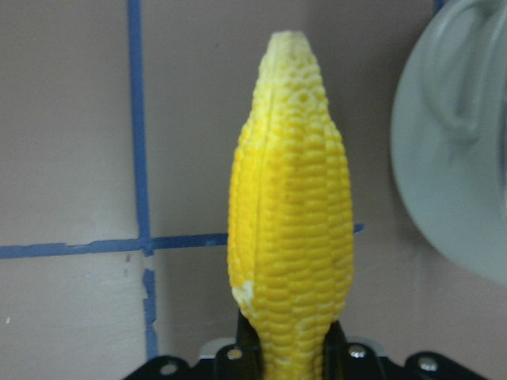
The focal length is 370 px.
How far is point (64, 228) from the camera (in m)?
0.30
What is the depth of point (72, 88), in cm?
28.3
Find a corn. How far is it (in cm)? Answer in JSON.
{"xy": [289, 260], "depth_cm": 11.6}
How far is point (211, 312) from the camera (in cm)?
31.7
